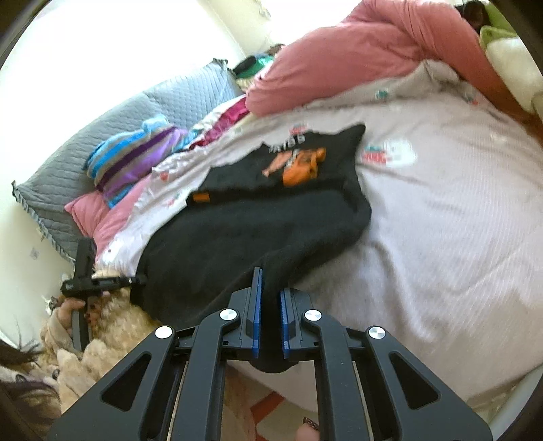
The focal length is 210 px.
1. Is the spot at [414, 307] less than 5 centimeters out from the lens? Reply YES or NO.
NO.
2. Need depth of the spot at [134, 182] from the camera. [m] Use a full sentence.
The spot at [134, 182] is at a depth of 0.809 meters.
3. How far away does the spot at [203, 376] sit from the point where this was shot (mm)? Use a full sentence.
The camera is separated from the spot at [203, 376] by 44 millimeters.
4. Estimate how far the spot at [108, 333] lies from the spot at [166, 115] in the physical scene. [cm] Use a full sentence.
Going straight from the spot at [166, 115] to the spot at [108, 333] covers 138.1 centimeters.
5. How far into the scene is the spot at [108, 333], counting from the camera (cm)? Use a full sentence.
In camera coordinates, the spot at [108, 333] has a depth of 25.2 centimeters.
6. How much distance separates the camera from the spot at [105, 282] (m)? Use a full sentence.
The spot at [105, 282] appears at a camera distance of 0.263 meters.
